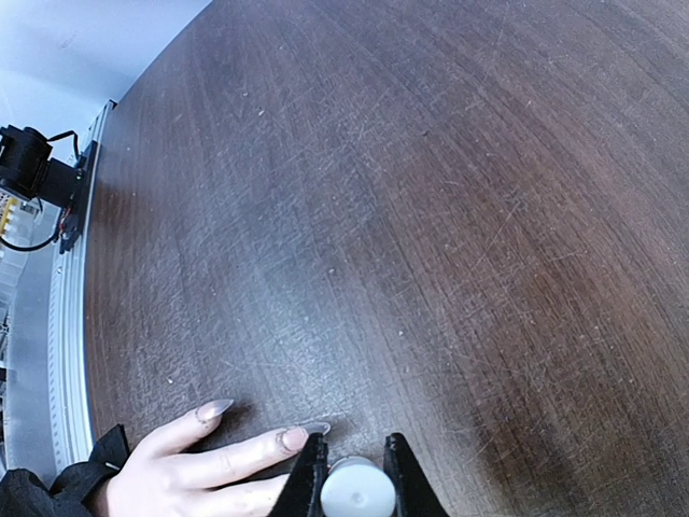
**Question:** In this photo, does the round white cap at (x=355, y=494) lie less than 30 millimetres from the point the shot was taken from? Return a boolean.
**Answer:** false

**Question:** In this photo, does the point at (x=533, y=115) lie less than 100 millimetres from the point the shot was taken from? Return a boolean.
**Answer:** false

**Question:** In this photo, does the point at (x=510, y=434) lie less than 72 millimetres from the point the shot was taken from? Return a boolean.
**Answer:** false

